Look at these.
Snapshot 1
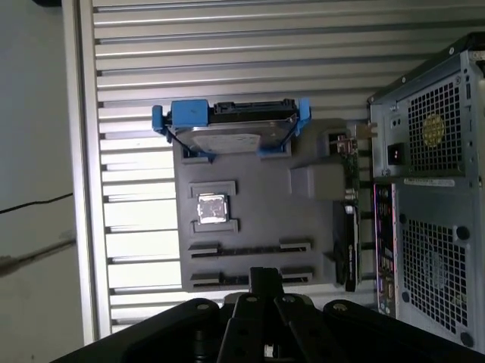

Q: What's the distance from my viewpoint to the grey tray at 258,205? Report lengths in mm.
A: Roughly 369 mm
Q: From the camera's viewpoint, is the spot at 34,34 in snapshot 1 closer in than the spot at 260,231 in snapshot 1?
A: No
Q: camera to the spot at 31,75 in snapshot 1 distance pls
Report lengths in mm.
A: Roughly 1194 mm
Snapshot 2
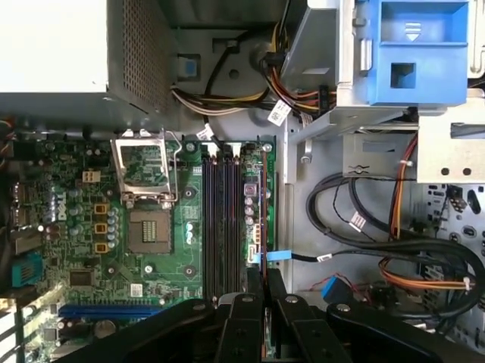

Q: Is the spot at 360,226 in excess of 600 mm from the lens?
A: No
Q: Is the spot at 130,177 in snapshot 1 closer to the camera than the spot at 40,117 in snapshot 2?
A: No
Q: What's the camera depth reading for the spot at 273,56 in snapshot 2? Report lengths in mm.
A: Roughly 218 mm
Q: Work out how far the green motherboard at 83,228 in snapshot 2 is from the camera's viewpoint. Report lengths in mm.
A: Roughly 283 mm
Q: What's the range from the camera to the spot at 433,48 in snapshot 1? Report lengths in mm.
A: Roughly 376 mm
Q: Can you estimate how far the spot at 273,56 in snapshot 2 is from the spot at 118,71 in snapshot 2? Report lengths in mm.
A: Roughly 116 mm
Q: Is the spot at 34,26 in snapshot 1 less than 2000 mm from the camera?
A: Yes
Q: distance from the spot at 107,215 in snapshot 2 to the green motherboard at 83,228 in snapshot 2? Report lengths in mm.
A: Roughly 26 mm
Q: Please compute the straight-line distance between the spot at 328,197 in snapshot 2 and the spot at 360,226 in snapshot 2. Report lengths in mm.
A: Roughly 41 mm
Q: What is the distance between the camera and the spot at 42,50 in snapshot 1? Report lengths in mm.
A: Roughly 1198 mm
